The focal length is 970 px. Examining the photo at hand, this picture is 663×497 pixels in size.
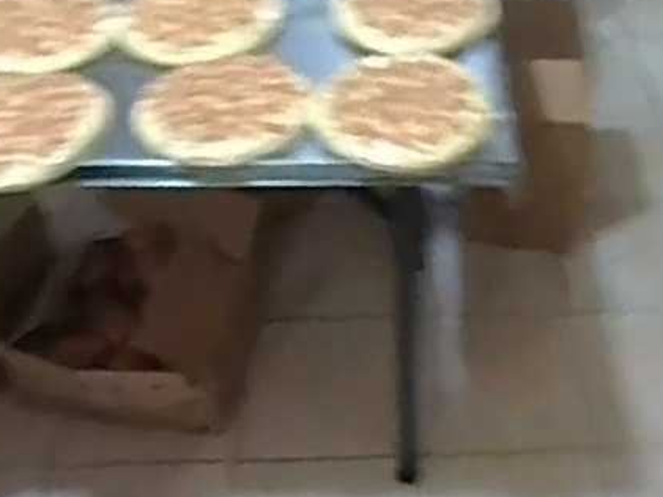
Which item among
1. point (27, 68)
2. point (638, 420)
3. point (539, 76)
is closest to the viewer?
point (27, 68)

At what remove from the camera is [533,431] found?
5.423ft

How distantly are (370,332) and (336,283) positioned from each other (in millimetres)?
106

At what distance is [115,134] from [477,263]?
0.943 meters

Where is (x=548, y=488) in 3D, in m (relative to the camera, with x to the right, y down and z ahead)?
(0.349, 0.384, 1.538)

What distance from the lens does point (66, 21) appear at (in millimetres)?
1289

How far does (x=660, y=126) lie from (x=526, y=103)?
669 mm

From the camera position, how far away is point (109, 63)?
1.240 m

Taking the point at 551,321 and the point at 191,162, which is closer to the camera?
the point at 191,162

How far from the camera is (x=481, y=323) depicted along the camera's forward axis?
190.2 cm

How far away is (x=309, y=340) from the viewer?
5.600 feet

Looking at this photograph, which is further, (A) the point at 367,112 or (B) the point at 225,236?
(B) the point at 225,236

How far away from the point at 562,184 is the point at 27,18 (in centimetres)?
108.5

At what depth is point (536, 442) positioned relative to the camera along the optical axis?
1.628 m

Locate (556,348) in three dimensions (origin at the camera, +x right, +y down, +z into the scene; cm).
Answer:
(43.6, 19.3, 184.8)

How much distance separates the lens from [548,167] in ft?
6.278

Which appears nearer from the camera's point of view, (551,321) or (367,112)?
(367,112)

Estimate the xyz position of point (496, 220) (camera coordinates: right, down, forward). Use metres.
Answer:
(0.341, -0.057, 1.964)

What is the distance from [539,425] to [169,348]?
651mm

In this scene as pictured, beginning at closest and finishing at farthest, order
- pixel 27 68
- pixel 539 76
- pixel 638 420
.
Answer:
pixel 27 68 → pixel 638 420 → pixel 539 76

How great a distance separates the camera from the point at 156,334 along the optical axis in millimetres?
1689

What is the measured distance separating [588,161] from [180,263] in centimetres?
82.8

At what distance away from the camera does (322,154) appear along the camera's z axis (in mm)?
1065
